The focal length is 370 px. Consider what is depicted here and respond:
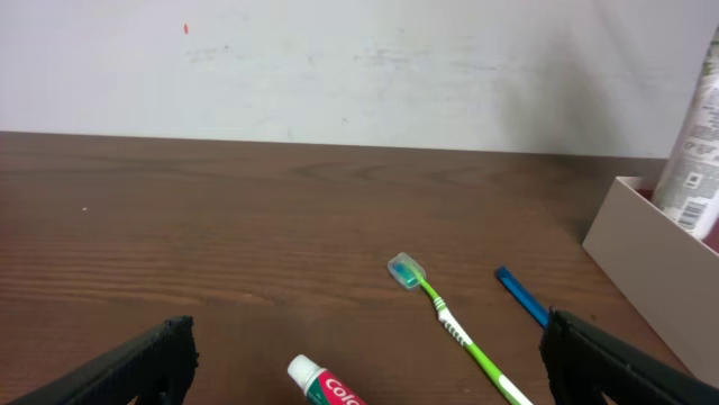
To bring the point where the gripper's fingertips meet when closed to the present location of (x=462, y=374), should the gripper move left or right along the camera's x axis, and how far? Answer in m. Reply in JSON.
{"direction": "right", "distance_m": 0.076}

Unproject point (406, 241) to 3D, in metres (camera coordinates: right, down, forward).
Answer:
(0.048, 0.042, 0.402)

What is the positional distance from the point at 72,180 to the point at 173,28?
9.53 inches

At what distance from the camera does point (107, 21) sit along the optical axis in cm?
49.4

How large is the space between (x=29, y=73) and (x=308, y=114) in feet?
1.323

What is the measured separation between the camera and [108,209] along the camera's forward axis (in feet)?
1.349

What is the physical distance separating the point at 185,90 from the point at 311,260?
1.187 feet

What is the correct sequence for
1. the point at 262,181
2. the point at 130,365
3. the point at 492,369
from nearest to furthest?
1. the point at 130,365
2. the point at 492,369
3. the point at 262,181

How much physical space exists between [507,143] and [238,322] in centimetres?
52.1

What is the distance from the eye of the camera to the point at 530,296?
1.081ft

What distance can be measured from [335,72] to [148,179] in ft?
0.979

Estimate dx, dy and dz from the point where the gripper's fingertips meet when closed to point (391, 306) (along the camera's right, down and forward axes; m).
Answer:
(0.027, 0.057, 0.226)

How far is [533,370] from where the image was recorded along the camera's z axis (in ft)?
0.287

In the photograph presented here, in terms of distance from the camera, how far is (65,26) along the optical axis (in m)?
0.494

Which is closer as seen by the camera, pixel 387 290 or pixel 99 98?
pixel 387 290

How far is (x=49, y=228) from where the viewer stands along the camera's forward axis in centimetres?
37.7

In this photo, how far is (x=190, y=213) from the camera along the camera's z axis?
0.418 m

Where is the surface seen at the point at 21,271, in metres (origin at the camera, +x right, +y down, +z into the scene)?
(-0.305, 0.061, 0.324)

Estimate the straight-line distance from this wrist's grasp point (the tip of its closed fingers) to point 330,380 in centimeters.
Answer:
16.3

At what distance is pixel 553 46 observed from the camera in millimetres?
542

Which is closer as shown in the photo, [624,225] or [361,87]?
[624,225]

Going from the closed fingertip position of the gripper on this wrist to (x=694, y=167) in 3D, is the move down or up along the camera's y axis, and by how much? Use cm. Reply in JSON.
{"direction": "up", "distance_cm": 6.5}

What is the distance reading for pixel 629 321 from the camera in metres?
0.327

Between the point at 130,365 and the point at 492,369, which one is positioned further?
the point at 492,369

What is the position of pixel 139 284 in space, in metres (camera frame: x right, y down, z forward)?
(-0.197, 0.072, 0.321)

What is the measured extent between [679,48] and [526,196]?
0.346 meters

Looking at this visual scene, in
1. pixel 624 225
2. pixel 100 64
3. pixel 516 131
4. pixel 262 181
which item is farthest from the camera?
pixel 516 131
